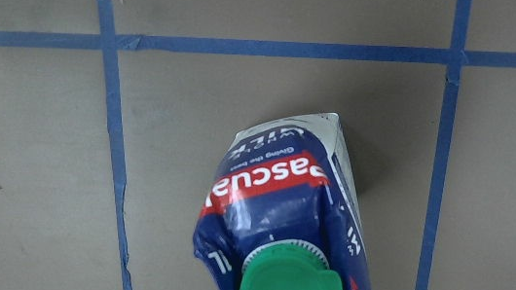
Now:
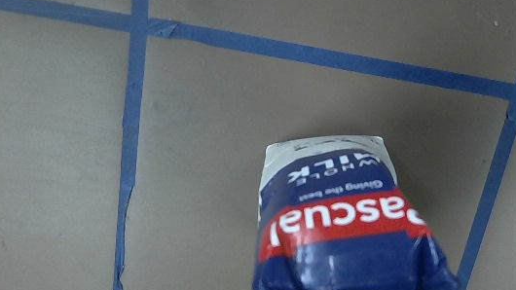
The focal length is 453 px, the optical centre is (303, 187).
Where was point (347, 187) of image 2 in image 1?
[266, 155]
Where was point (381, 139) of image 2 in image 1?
[335, 115]
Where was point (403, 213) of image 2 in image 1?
[307, 169]
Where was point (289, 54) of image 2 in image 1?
[243, 49]
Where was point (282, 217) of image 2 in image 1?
[215, 185]
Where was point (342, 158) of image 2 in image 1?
[271, 133]
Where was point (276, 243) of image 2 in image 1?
[209, 205]
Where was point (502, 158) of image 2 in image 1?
[449, 117]
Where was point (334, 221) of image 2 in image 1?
[253, 182]
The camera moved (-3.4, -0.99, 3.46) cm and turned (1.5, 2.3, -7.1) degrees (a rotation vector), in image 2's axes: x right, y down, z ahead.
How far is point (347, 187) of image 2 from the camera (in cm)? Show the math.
Match in image 1: (266, 155)
Lens distortion: small
With the camera's turn undone = (266, 155) rotated by (-1.5, -2.3, 7.1) degrees = (251, 161)
Shift in x = 251 - 347 = -96 px
Pixels from centre = 251 - 303 = -52 px
Depth = (focal length · move right - pixels from centre · move ahead) / shift = (453 · (-3.4) - (-52) · 3.46) / (-96) = (-1540.2 - (-179.92)) / (-96) = -1360.28 / (-96) = 14.2 cm
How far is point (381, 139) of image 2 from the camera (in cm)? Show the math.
Match in image 1: (335, 115)
Lens distortion: small
With the camera's turn undone = (335, 115) rotated by (-1.5, -2.3, 7.1) degrees = (325, 131)
Shift in x = 325 - 381 = -56 px
Pixels from centre = 325 - 303 = 22 px
Depth = (focal length · move right - pixels from centre · move ahead) / shift = (453 · (-3.4) - 22 · 3.46) / (-56) = (-1540.2 - 76.12) / (-56) = -1616.32 / (-56) = 28.9 cm
